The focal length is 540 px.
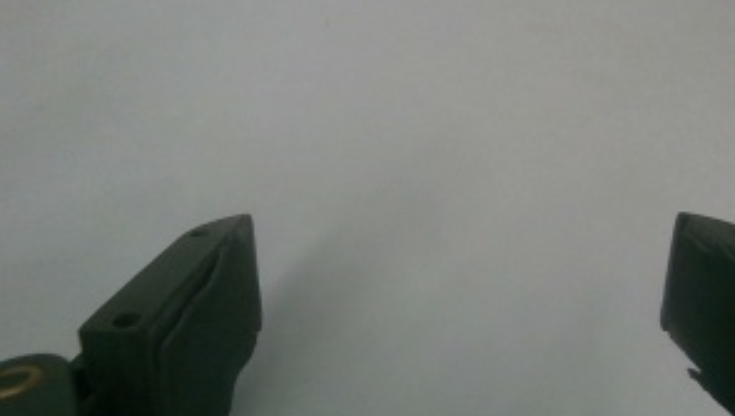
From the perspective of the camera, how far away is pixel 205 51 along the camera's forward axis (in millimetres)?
157

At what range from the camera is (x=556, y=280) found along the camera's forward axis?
160 millimetres

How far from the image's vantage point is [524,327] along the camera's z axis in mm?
152

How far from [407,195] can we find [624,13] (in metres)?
0.125

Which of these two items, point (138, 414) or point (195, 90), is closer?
point (138, 414)

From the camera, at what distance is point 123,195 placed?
0.139 meters

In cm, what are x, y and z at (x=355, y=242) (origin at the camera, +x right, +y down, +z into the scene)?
(-0.3, 1.0, 14.9)

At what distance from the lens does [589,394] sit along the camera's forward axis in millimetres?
150

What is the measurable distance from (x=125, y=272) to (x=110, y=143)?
34 millimetres

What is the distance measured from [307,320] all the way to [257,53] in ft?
0.257

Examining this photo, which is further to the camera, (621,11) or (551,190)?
(621,11)

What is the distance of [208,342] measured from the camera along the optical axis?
0.243 ft

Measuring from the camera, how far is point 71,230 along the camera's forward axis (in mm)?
133

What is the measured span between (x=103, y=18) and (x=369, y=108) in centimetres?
7.6

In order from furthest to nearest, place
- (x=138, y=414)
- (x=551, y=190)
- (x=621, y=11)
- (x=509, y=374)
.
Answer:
(x=621, y=11), (x=551, y=190), (x=509, y=374), (x=138, y=414)

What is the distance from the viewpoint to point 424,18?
0.590 ft

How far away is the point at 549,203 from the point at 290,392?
0.096 metres

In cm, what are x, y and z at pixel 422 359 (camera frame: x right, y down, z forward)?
(1.5, 4.0, 14.2)

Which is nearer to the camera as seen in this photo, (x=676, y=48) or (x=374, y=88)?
(x=374, y=88)

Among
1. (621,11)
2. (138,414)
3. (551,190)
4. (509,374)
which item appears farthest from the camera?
(621,11)

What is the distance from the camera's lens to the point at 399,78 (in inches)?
6.68

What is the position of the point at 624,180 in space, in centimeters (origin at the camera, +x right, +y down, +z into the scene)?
(8.8, -0.9, 17.8)

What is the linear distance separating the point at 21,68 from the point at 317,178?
3.10 inches
